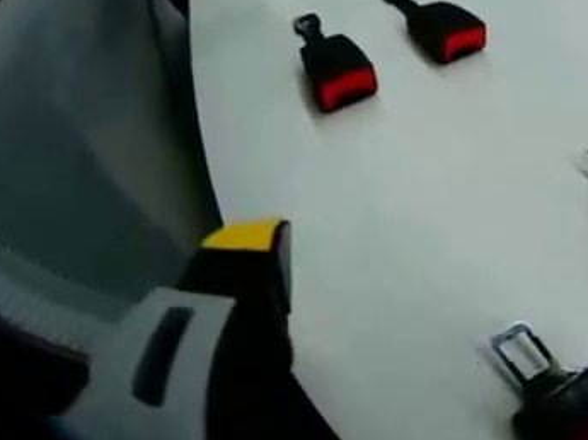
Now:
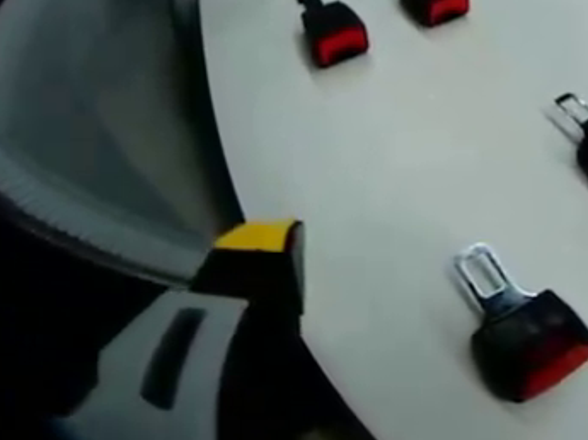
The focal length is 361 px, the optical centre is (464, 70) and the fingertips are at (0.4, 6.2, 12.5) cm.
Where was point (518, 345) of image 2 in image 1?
[565, 423]
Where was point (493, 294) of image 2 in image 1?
[536, 374]
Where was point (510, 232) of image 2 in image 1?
[546, 300]
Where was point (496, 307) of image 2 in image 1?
[541, 387]
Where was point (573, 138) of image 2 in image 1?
out of view
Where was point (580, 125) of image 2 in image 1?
out of view
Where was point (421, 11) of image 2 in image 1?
[434, 46]
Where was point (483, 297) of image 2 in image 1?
[525, 378]
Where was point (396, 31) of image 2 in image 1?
[406, 68]
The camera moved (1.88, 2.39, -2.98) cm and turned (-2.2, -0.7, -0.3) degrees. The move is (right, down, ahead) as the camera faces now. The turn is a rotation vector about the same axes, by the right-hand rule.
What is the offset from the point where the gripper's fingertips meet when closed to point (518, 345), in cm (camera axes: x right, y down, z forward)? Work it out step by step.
Same point in image 1: (565, 423)
Lens distortion: too large to triangulate
Depth by eye ≈ 12.5 cm
Right of the camera ≈ 2.4 cm
Down from the camera ≈ 12.2 cm
Offset = (right, down, depth) − fingertips = (2.4, 12.2, 12.5) − (0.4, 6.2, 12.5) = (2.0, 6.0, 0.0) cm
Between the fingers? no
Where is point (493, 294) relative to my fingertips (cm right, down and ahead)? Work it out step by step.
Same point in image 1: (536, 374)
Lens distortion: too large to triangulate
Depth by eye ≈ 15.6 cm
Right of the camera ≈ 1.5 cm
Down from the camera ≈ 11.3 cm
Offset = (right, down, depth) − fingertips = (1.5, 11.3, 15.6) − (0.4, 6.2, 12.5) = (1.1, 5.1, 3.1) cm
Between the fingers? no
